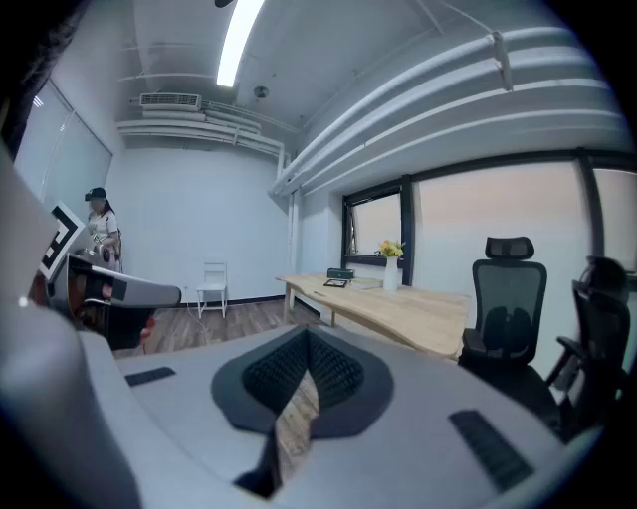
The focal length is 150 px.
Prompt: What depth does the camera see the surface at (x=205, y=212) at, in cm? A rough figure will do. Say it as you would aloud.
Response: Two hundred three centimetres.

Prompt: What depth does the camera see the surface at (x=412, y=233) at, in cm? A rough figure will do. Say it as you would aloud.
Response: One hundred twenty-eight centimetres.

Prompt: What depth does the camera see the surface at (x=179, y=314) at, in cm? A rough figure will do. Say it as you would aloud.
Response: One hundred sixty-nine centimetres.

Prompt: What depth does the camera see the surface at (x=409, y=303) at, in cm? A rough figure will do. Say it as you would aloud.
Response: Sixty-eight centimetres.

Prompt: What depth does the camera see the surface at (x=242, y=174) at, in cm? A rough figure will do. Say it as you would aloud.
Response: Two hundred twenty-eight centimetres.

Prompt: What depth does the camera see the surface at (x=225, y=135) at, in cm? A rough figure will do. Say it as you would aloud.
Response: One hundred seventy-seven centimetres.

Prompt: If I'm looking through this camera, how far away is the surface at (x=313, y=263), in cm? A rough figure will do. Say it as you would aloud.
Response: Two hundred twenty-three centimetres.

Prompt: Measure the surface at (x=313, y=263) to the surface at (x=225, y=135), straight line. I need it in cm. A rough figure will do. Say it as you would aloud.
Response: Two hundred forty-three centimetres.

